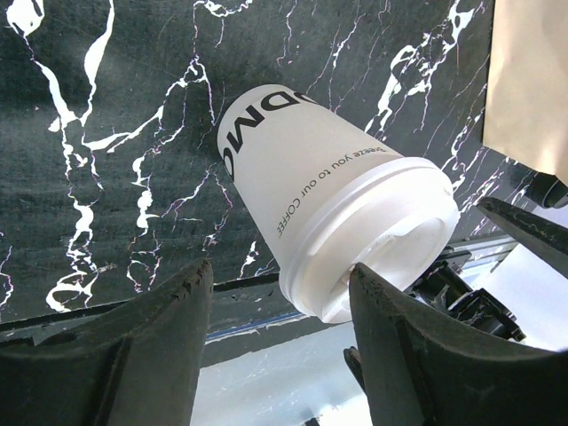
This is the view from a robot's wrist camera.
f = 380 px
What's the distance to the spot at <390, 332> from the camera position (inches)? 3.5 inches or so.
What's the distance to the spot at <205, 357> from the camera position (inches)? 15.4 inches or so.
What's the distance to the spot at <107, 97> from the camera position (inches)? 7.1 inches or so.
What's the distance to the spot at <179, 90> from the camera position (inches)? 7.7 inches or so.
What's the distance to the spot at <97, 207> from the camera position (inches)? 8.4 inches or so.
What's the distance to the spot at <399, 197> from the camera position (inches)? 5.8 inches or so.
